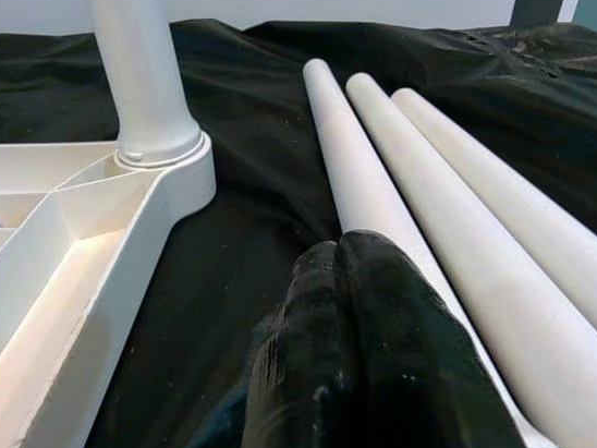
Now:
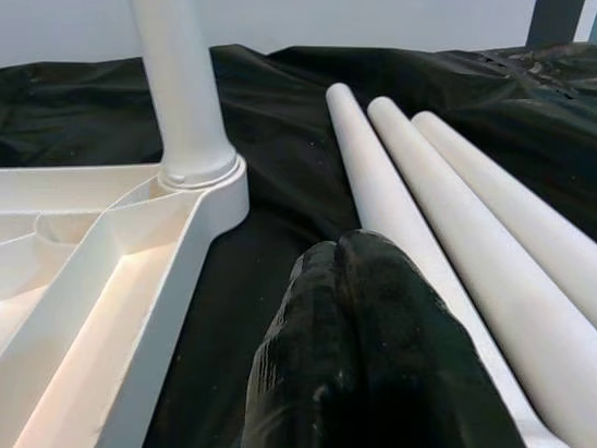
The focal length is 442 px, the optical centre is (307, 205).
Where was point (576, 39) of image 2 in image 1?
[560, 20]
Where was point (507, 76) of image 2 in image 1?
[490, 53]
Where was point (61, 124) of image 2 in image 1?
[18, 100]
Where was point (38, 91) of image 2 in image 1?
out of view
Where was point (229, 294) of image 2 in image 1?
[191, 282]
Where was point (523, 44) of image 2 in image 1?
[507, 23]
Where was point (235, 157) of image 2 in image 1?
[200, 134]
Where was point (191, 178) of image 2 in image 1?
[149, 156]
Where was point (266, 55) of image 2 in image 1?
[242, 30]
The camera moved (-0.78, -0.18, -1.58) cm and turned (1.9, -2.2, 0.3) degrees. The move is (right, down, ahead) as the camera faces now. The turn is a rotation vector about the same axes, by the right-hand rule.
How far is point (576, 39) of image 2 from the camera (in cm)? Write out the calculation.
Same point in image 1: (560, 20)
Lens distortion: small
With the camera's turn undone = (560, 20) rotated by (-1.9, 2.2, -0.3) degrees = (578, 32)
Disparity in y = 32 - 39 = -7 px, too small to triangulate
Depth by eye ≈ 59.9 cm
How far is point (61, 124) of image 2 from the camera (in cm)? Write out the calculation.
Same point in image 1: (18, 100)
Lens distortion: small
With the camera's turn undone = (18, 100) rotated by (-1.9, 2.2, -0.3) degrees = (43, 119)
Disparity in x = 43 - 61 = -18 px
Pixels from centre = 43 - 307 = -264 px
Depth = (focal length × move right - pixels from centre × move ahead) / disparity = (442 × (-0.78) - (-264) × (-1.58)) / (-18) = (-344.76 - 417.12) / (-18) = -761.88 / (-18) = 42.3 cm
